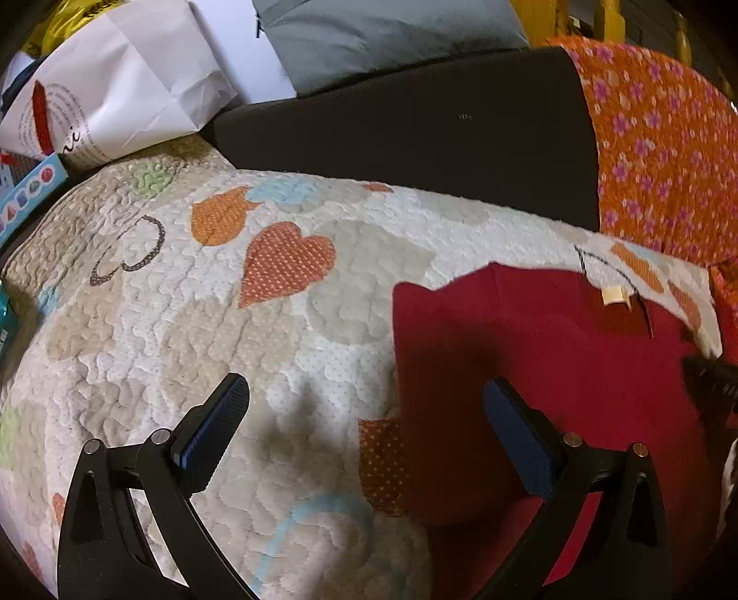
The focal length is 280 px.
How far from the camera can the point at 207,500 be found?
0.116 metres

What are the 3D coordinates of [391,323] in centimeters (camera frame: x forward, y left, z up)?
(20.0, -1.8, -1.4)

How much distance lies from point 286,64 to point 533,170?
0.368 meters

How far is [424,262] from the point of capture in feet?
0.774

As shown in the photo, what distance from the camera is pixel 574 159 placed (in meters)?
0.269

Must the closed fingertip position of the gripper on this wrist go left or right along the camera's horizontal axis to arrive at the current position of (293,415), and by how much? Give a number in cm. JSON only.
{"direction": "left", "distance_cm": 4.3}

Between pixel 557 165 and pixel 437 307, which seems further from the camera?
pixel 557 165

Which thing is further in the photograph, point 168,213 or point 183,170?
point 183,170

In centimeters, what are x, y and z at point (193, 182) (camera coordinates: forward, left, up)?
(33.1, 25.0, 17.5)

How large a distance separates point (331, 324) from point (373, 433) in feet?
0.262

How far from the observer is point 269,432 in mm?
150

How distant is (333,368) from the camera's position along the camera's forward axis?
0.178 m

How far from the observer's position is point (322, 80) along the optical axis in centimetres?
29.4

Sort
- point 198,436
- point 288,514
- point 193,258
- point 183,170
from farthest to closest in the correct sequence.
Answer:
point 183,170, point 193,258, point 288,514, point 198,436

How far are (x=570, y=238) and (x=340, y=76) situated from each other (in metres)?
0.360

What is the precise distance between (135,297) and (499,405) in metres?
0.279

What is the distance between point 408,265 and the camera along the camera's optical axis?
233 millimetres

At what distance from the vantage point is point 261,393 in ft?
0.537

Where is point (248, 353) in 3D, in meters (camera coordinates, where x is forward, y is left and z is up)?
(0.180, 0.079, -0.034)

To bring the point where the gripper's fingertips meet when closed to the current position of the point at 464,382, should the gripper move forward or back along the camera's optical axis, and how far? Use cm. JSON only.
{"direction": "forward", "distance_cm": 2.2}

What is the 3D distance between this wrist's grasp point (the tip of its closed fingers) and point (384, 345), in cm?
6.0

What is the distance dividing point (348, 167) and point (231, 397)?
344mm

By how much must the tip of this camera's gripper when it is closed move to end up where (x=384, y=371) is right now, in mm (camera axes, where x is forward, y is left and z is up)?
(48, -12, -9)

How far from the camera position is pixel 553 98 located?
22.3cm

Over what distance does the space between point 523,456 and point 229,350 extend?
18.1 cm

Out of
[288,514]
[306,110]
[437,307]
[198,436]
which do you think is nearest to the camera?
[198,436]

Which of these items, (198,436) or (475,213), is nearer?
(198,436)
